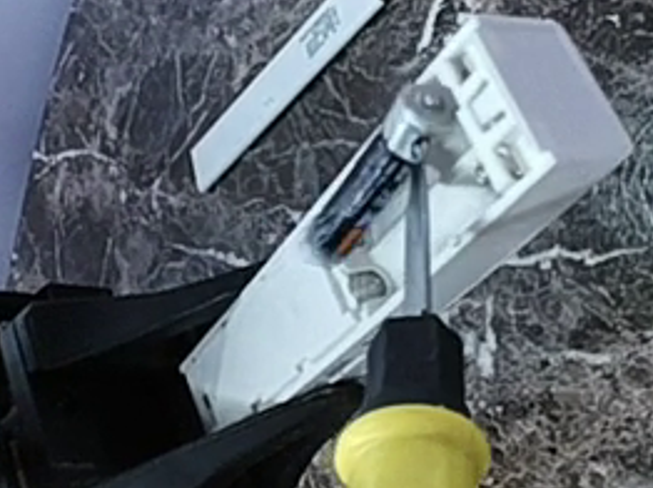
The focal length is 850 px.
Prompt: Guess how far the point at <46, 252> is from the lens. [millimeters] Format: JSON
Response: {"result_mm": 610}

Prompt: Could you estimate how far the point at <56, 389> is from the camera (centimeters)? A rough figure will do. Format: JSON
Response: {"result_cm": 22}

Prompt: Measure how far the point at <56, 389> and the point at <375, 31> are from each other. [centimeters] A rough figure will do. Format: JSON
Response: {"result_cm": 21}

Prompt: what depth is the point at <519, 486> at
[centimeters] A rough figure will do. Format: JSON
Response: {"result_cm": 27}

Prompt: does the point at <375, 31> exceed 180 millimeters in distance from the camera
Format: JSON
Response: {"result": true}

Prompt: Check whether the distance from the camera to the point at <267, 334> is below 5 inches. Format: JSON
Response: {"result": false}

